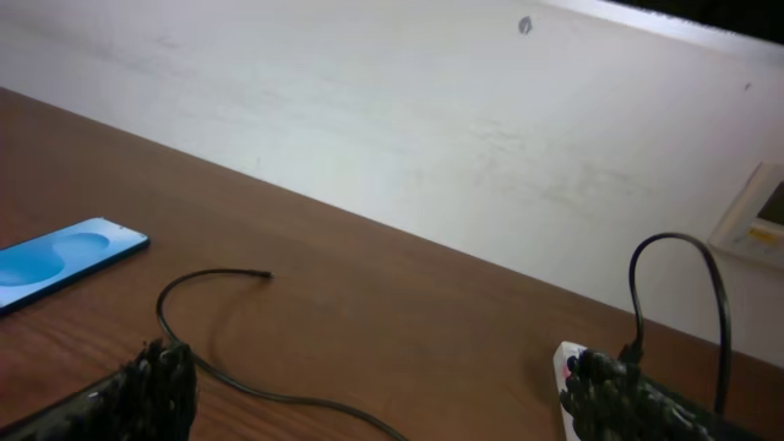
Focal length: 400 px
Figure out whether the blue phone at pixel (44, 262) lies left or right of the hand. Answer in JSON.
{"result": "left"}
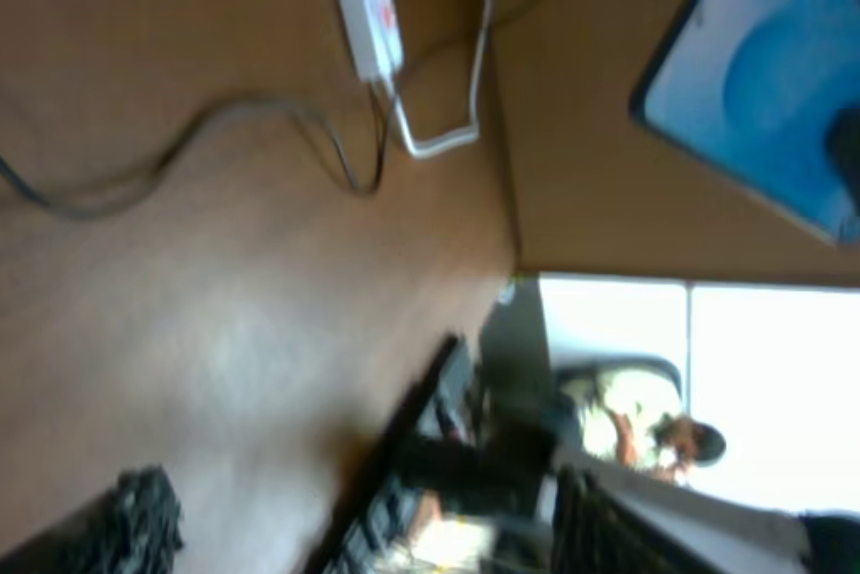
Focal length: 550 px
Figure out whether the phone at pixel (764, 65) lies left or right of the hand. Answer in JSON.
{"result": "right"}
